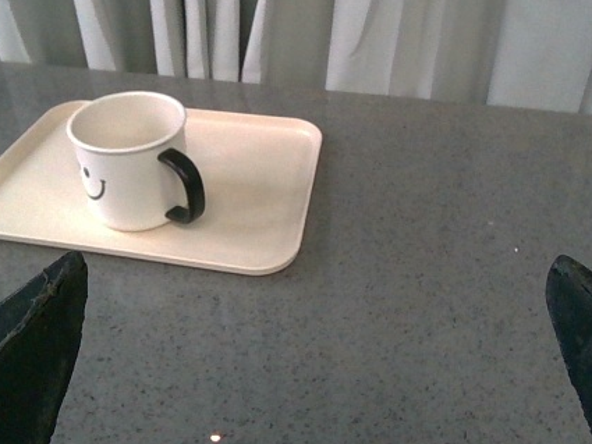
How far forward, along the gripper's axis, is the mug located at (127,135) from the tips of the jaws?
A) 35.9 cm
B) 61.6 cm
A) 35.9 cm
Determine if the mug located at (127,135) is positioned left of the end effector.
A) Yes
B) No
A) Yes
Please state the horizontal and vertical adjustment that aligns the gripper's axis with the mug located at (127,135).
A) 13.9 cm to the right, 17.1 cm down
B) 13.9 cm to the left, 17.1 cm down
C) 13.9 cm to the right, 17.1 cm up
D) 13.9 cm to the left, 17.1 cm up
B) 13.9 cm to the left, 17.1 cm down
